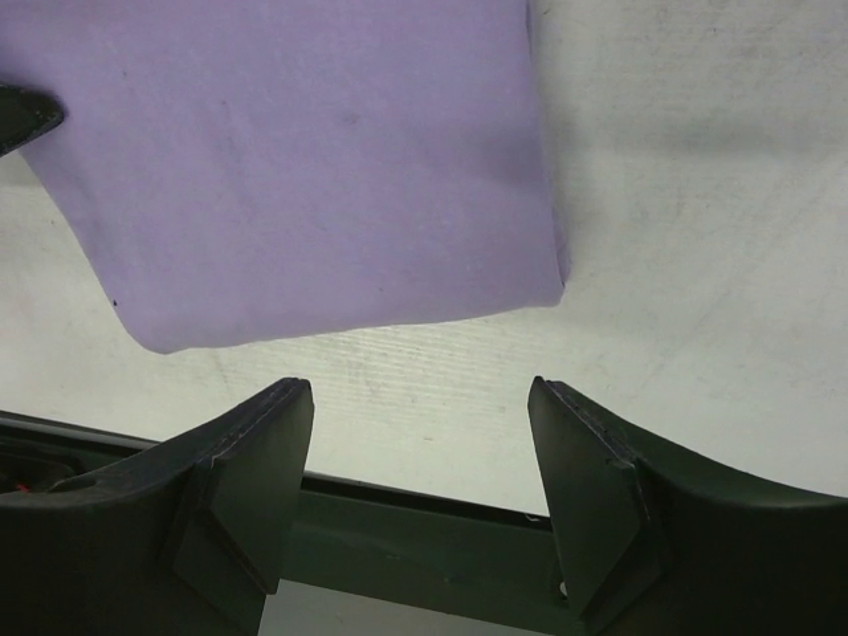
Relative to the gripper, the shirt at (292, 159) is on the left.
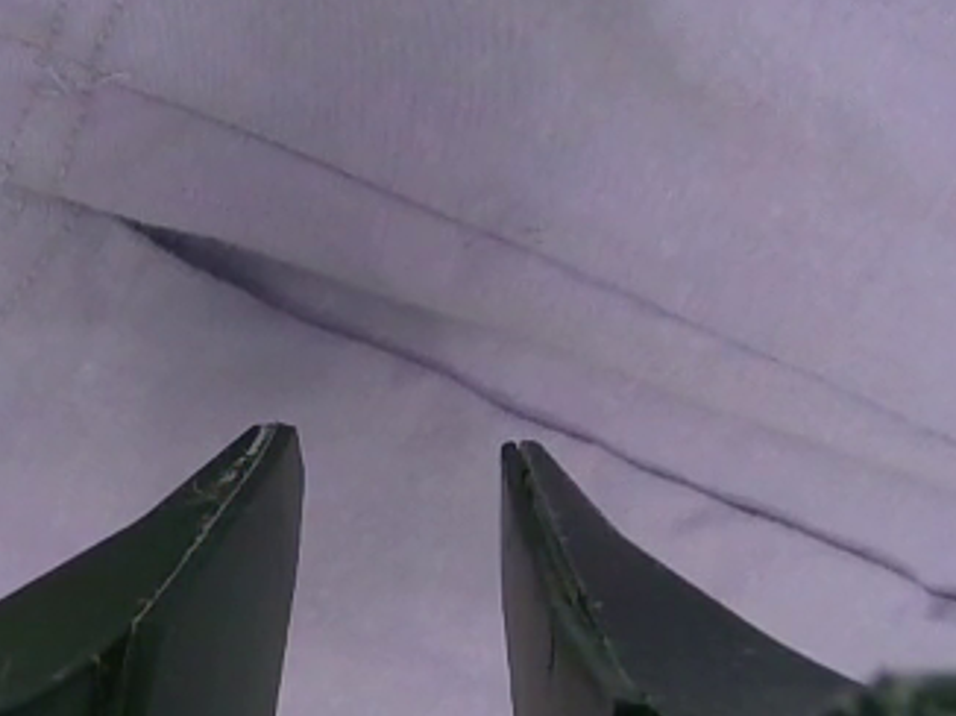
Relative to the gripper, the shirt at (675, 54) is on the right.
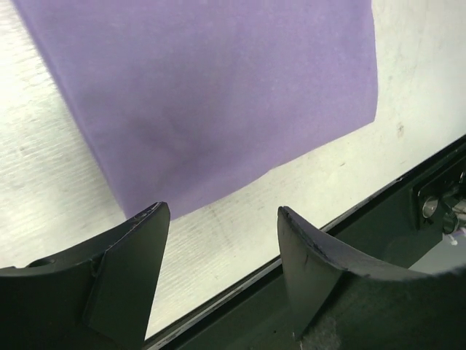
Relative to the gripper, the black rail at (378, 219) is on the right.
